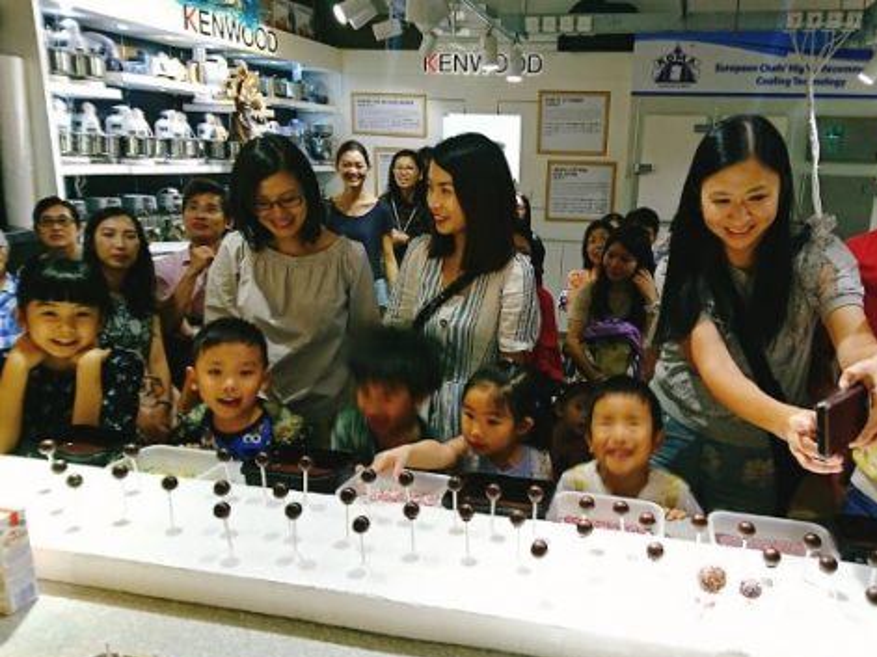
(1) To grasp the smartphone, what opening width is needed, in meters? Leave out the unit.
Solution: 0.08
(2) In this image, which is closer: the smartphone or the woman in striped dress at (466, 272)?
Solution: smartphone
